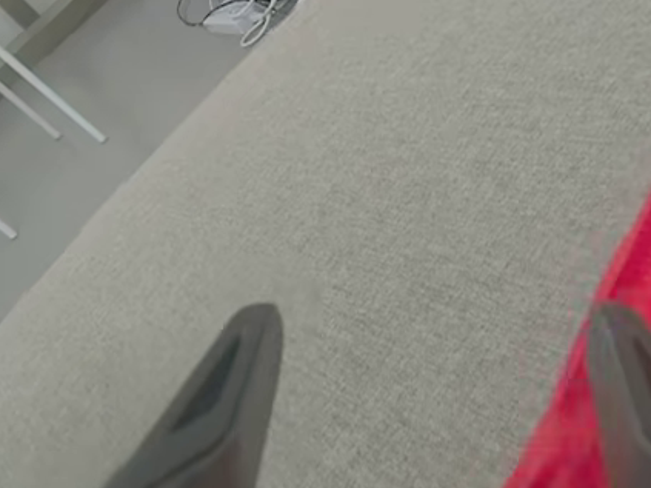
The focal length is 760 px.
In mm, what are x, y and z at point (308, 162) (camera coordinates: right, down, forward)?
(-7, -34, 325)

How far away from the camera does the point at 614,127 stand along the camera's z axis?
21.4 cm

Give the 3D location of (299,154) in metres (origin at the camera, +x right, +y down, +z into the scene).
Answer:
(-0.011, -0.039, 0.338)

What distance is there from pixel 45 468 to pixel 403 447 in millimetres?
176

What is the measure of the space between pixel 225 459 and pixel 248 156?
30.0cm

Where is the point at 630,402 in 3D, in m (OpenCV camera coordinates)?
(0.034, 0.018, 0.081)

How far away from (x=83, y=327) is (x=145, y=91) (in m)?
1.656

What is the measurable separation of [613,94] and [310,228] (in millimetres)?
118

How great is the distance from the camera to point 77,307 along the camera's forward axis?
1.264ft

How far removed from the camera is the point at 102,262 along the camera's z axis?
1.330ft

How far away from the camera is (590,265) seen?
18.6 cm

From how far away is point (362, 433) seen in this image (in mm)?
201

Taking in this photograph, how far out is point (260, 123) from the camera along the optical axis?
392mm

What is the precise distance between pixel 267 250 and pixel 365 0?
20.2cm

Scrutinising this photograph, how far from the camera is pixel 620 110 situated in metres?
0.219

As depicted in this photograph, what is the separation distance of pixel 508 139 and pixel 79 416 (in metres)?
0.199

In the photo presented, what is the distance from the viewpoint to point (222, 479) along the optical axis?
0.080 meters

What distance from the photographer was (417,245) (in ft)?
0.777
